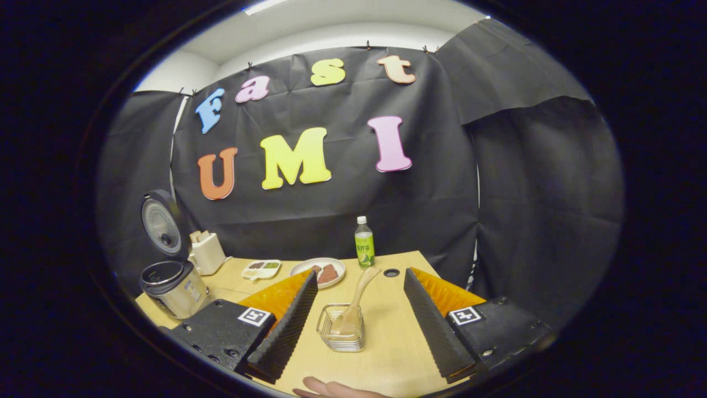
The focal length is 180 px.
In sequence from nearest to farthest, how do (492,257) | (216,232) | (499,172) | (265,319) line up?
(265,319) → (499,172) → (492,257) → (216,232)

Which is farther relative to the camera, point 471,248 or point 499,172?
point 471,248

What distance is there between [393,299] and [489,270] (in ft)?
2.29

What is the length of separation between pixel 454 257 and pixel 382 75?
1.25 meters

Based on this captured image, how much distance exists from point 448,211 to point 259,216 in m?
0.97

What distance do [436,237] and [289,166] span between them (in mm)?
855

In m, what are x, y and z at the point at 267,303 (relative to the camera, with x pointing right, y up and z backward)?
(-0.057, -0.071, -0.084)

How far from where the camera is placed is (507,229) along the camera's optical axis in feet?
1.96

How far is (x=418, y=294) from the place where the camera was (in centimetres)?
10.8

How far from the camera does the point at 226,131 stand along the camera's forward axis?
746 mm

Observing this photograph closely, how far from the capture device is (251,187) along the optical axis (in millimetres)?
802

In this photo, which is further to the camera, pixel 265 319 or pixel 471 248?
pixel 471 248

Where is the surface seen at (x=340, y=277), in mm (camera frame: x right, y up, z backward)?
(-54, -271, -529)

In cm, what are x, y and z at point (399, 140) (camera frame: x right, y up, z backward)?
(20.1, 33.8, -78.7)

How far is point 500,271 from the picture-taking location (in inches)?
24.37

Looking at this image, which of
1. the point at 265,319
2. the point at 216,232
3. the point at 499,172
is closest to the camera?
the point at 265,319

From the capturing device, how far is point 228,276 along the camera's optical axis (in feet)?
1.78

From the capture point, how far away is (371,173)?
810 millimetres

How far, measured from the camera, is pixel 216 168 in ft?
2.49

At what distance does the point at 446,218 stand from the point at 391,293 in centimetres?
57.9

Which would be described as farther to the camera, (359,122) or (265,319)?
(359,122)

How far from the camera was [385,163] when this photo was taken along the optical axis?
803 mm

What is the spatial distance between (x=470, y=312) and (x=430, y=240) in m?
0.88
